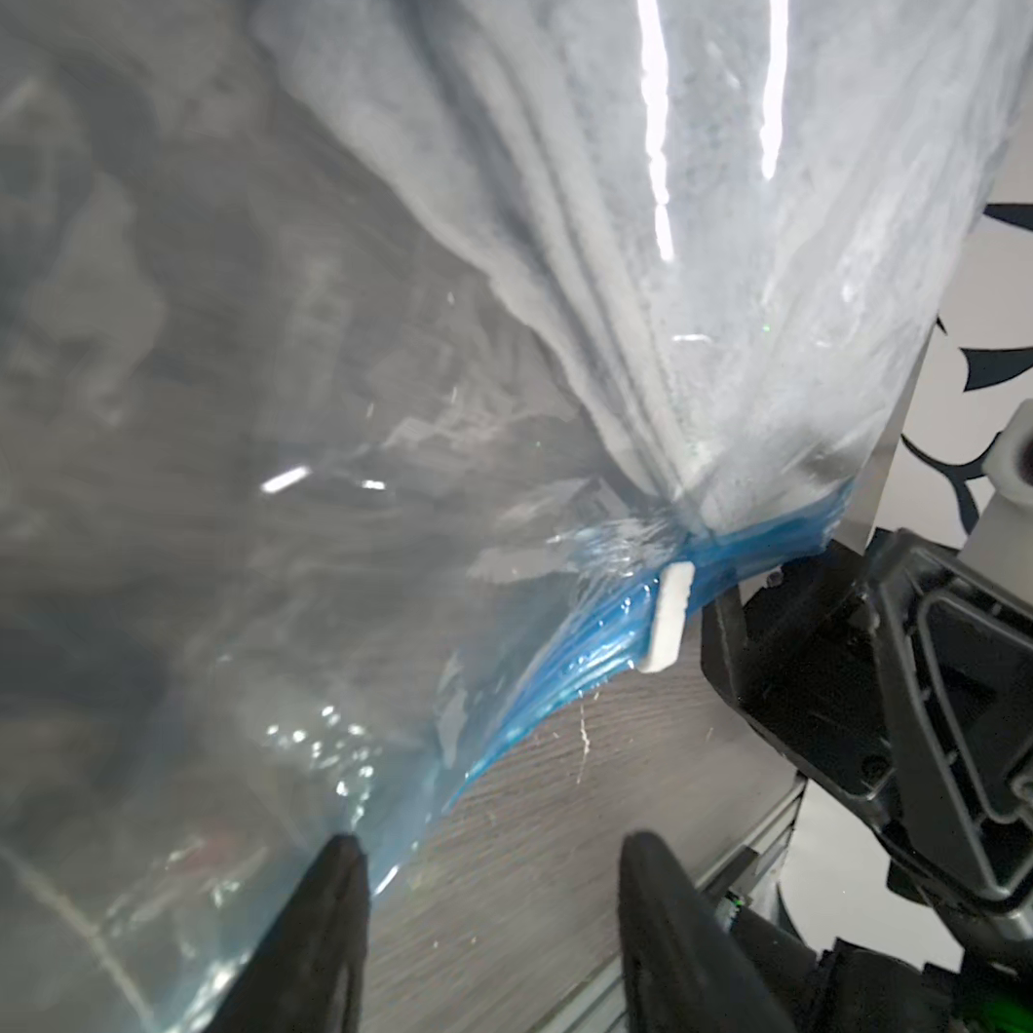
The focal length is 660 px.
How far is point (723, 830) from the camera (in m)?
0.436
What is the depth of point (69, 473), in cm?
7.9
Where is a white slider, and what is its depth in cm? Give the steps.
Position in the image: (667, 618)
Endpoints: (654, 672), (682, 563)
Size in pixels = √((682 − 654)² + (672 − 563)²) = 113 px
Physical size ≈ 3.0 cm
Distance = focal length × physical size / size in pixels = 660 × 3.0 / 113 = 17.5 cm
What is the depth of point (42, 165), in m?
0.069
